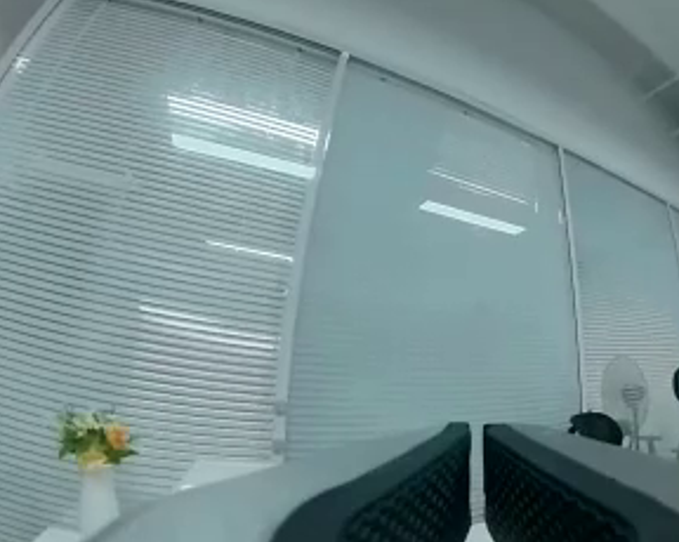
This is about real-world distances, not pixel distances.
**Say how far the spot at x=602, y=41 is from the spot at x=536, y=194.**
64.2 inches.

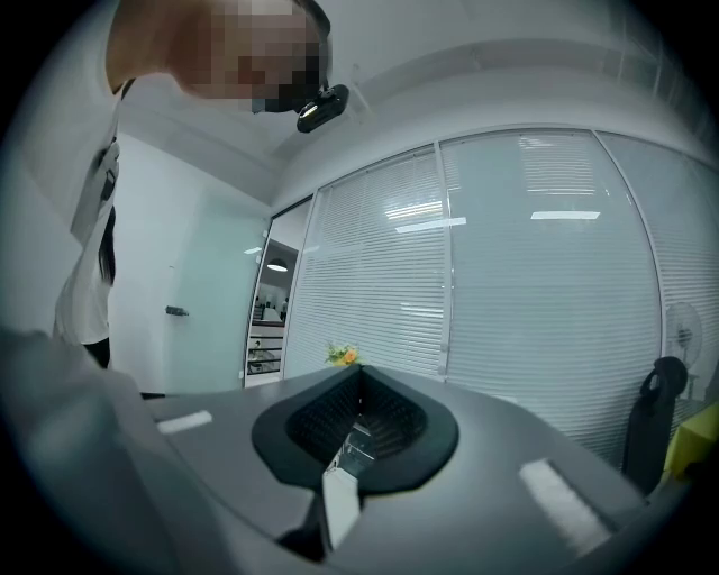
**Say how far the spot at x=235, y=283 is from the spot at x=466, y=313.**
84.5 inches.

